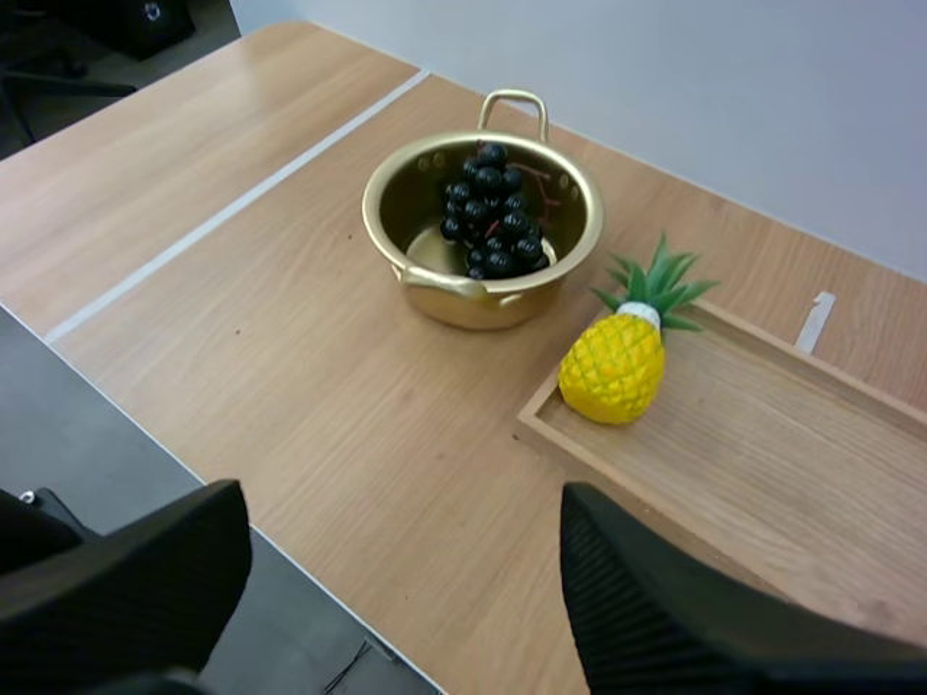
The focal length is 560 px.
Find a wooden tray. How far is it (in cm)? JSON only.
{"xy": [768, 462], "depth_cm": 34.8}
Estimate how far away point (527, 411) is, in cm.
34.9
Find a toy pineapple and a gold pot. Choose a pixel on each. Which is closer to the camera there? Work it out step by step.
Toy pineapple: pixel (610, 377), depth ~ 31.8 cm
Gold pot: pixel (403, 203), depth ~ 43.1 cm
Comparison: 31.8 < 43.1
Answer: toy pineapple
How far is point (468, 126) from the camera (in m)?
0.56
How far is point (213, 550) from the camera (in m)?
0.10
